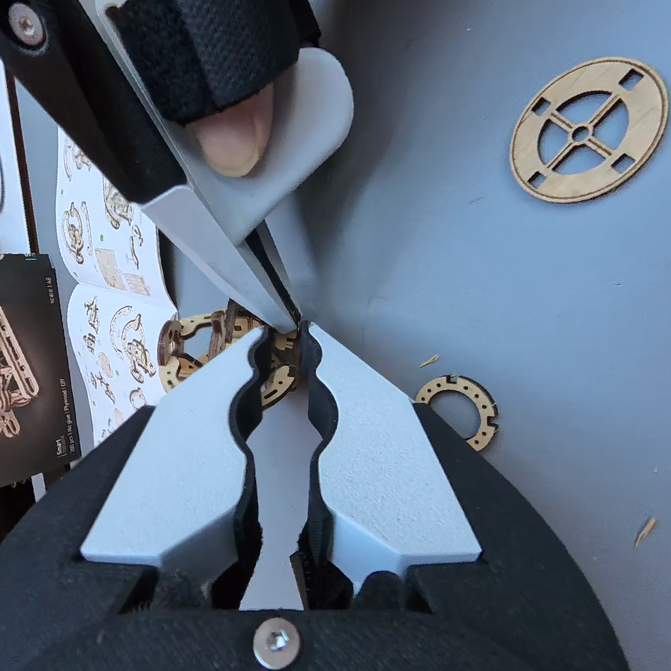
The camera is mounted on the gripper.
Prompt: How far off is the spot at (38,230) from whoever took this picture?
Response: It's roughly 0.337 m from the lens.

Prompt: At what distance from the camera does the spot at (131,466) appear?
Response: 0.073 m from the camera.

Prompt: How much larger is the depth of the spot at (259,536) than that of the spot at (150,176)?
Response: Depth difference is 0.112 m.

